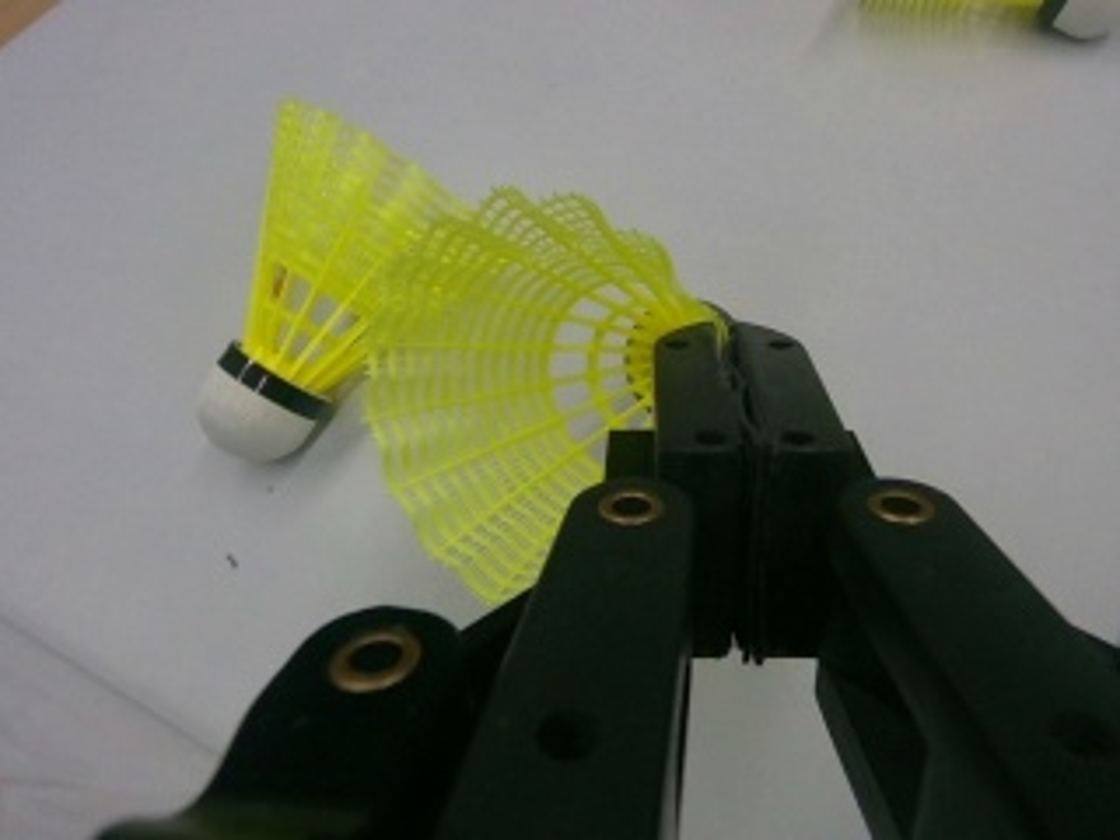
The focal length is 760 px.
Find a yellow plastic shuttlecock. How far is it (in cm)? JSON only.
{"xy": [355, 201], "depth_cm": 17.3}
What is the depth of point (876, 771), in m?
0.07
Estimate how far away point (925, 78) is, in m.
0.24
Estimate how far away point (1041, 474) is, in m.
0.17
